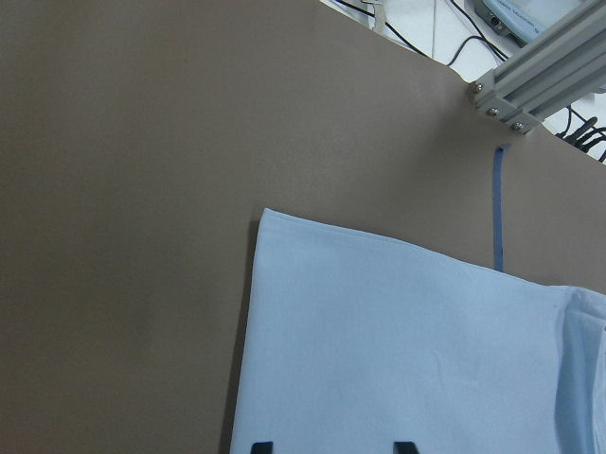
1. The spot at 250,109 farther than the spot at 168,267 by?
Approx. 2.3 inches
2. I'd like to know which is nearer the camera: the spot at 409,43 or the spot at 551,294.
The spot at 551,294
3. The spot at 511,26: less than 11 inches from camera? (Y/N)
N
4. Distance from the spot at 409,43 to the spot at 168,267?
Approx. 18.8 inches
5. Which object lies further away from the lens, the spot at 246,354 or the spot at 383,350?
The spot at 383,350
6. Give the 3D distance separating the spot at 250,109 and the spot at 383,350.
Approx. 7.2 inches
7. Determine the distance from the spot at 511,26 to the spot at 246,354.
Approx. 26.0 inches
